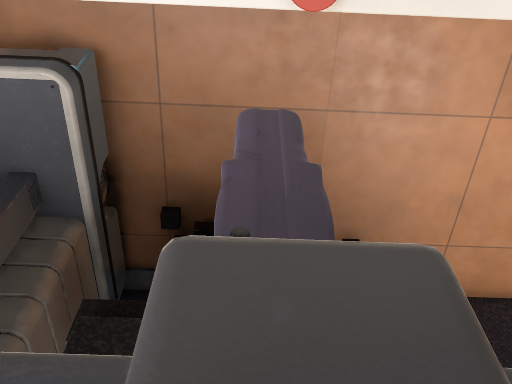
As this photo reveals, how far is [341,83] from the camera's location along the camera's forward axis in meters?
1.10

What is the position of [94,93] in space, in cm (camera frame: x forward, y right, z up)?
(102.7, -35.1, 21.4)

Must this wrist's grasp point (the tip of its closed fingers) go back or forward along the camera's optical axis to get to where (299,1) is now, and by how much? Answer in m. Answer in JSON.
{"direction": "forward", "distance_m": 0.119}

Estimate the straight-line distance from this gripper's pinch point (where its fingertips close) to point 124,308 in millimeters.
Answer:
702

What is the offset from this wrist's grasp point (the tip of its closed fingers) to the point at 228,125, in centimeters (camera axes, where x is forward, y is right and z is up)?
(99.1, -7.2, 14.1)

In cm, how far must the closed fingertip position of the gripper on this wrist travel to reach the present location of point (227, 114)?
99.1

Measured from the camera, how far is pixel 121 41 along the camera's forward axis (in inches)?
41.24

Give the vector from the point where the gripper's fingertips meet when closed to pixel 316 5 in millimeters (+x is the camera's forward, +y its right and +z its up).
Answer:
(120, 33, 92)

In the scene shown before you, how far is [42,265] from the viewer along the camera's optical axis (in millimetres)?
907

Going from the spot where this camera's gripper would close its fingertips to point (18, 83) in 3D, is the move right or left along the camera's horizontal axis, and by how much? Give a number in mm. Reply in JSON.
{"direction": "left", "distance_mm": 442}

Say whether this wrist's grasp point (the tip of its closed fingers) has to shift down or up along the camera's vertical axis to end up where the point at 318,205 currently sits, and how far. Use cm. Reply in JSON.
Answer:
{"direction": "down", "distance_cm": 2.5}

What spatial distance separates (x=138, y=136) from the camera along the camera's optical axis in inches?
46.25

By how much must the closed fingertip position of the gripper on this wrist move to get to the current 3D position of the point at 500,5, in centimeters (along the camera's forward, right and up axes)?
(13.5, 15.2, 9.8)

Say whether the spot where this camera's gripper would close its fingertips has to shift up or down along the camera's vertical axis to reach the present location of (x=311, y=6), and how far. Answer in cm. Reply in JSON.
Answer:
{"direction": "up", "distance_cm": 9.2}

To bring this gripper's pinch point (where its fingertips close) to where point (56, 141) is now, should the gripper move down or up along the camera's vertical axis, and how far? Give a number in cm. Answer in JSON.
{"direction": "up", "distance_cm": 7.8}

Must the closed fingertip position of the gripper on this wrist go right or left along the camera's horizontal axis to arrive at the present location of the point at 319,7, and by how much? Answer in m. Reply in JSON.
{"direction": "right", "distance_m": 0.035}

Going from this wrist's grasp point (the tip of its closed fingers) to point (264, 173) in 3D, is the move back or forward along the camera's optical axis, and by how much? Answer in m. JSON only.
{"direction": "back", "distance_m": 0.041}

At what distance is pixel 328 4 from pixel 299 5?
0.02 metres
